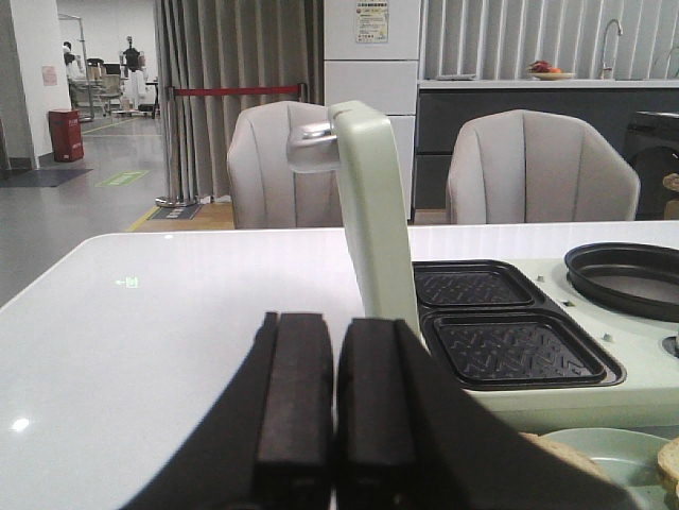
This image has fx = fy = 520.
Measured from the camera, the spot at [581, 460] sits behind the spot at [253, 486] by 26 cm.
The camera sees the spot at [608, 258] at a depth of 59 cm.
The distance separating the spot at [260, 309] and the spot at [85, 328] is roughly 19 cm.
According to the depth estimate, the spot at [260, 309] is 62 cm from the camera.
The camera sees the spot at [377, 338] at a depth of 10 cm.
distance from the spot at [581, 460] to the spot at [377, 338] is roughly 29 cm
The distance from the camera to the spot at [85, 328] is 57 cm.
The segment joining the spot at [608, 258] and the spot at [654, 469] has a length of 28 cm.
